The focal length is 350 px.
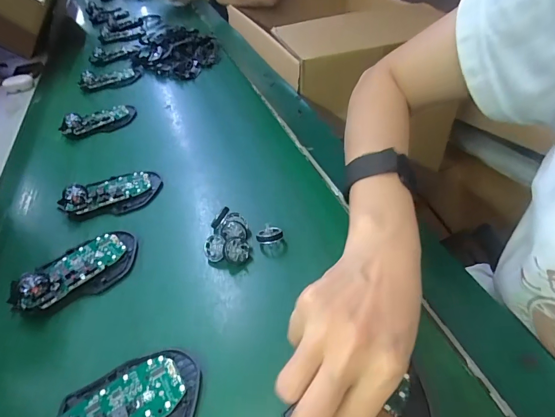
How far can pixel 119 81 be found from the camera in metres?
0.740

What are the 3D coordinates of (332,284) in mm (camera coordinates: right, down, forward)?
(32, 44, 206)

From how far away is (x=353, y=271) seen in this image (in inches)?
8.29

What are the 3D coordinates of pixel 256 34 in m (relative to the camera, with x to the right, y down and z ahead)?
(-0.047, -0.402, 0.811)

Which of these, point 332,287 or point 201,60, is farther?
point 201,60

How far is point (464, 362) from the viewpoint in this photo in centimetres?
26.1

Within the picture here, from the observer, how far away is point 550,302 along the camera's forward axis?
23.1 centimetres

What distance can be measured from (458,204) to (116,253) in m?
0.972

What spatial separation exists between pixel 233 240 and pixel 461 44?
250 mm

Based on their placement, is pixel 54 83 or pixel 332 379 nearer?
pixel 332 379

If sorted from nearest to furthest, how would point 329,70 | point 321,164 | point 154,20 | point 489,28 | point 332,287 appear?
point 332,287
point 489,28
point 321,164
point 329,70
point 154,20

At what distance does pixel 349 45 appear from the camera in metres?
0.908

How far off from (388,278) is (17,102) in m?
0.862

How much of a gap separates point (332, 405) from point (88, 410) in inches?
7.25

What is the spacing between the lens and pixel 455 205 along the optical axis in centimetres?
103.7

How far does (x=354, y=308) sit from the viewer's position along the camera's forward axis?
0.635ft

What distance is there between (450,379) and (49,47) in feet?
4.067

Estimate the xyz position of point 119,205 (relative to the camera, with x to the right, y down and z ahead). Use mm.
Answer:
(-192, -4, 427)

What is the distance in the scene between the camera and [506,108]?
27.1 centimetres

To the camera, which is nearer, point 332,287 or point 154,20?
point 332,287

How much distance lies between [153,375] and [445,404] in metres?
0.245

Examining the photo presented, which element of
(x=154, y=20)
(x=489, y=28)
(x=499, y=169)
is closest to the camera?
(x=489, y=28)

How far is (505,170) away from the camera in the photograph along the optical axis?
90.7 centimetres
